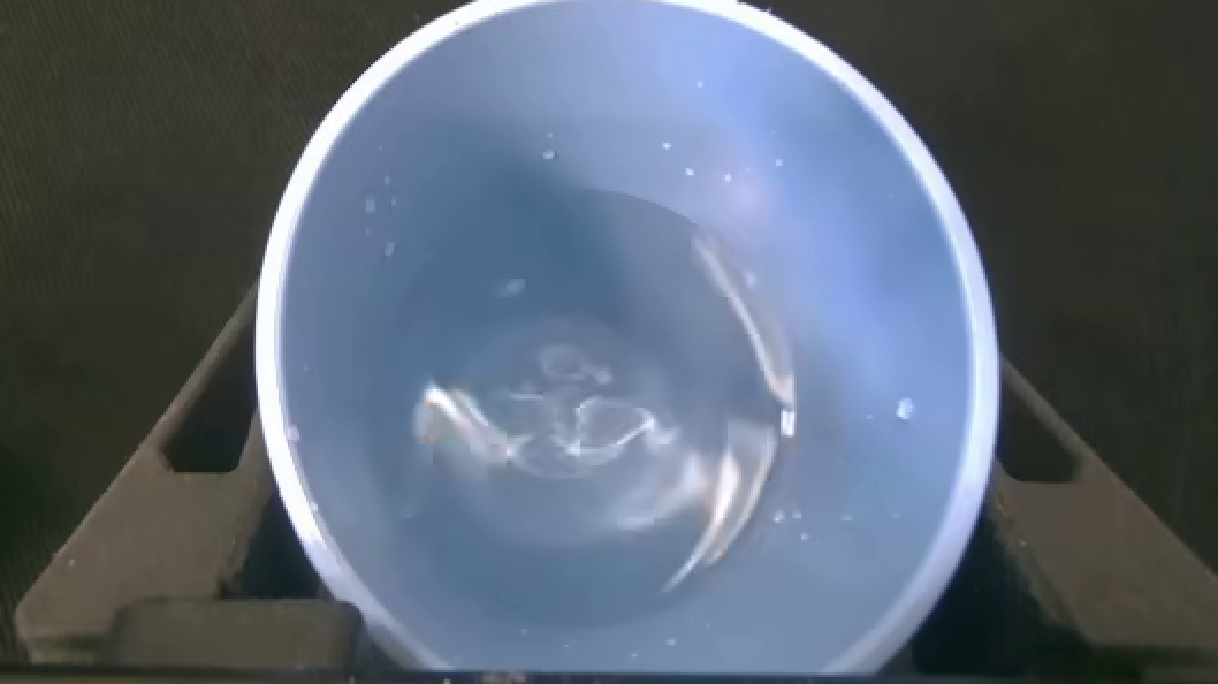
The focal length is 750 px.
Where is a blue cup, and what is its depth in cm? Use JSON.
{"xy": [627, 353], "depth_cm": 12.4}
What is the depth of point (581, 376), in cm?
12.5
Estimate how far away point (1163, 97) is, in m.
0.211
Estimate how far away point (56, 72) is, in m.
0.202
